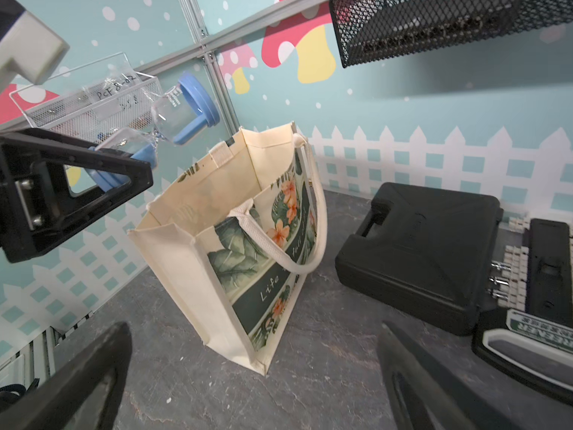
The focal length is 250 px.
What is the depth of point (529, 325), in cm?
31.5
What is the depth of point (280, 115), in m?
0.74
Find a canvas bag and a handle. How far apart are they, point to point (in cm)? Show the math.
Canvas bag: pixel (212, 234), depth ~ 27.8 cm
Handle: pixel (249, 226), depth ~ 28.4 cm
Offset in the image plane ~ 4.2 cm
Depth offset = 28.4 - 27.8 = 0.6 cm
Distance = sqrt(offset in the image plane**2 + depth offset**2) = sqrt(4.2**2 + 0.6**2) = 4.2 cm
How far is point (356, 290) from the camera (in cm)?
43.7
